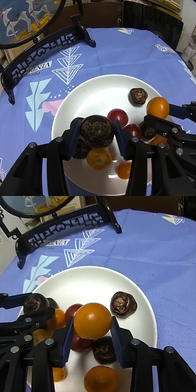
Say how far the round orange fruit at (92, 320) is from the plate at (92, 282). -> ~0.141 meters.
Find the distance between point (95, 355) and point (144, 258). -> ~0.231 meters.
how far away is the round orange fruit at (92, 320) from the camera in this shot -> ~0.099 meters.
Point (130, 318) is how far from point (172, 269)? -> ~0.150 meters.
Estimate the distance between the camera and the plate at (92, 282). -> ~0.233 meters.
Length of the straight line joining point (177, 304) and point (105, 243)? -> ~0.247 meters.
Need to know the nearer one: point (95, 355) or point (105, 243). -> Point (95, 355).
